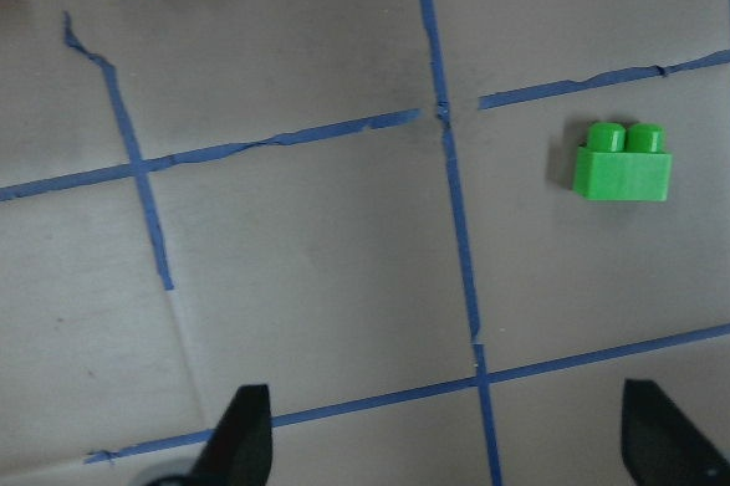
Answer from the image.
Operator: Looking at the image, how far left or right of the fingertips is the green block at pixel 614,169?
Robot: Right 14.7 centimeters.
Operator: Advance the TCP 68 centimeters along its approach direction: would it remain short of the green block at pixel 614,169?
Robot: No.
